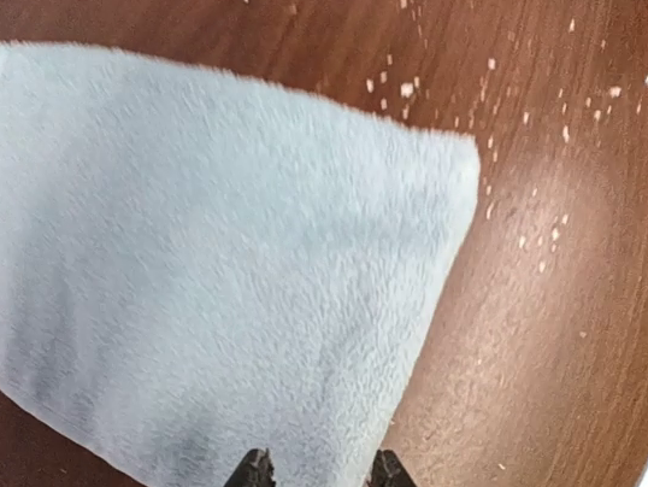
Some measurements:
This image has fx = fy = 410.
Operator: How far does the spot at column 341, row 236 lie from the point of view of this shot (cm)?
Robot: 14.3 cm
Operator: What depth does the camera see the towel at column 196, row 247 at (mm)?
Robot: 146 mm
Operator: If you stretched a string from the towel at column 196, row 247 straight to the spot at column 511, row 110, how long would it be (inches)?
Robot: 5.6 in
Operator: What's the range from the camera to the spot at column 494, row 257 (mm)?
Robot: 151 mm
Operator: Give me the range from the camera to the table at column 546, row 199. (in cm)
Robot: 15.4 cm
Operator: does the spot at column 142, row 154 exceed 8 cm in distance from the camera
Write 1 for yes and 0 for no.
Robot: 1
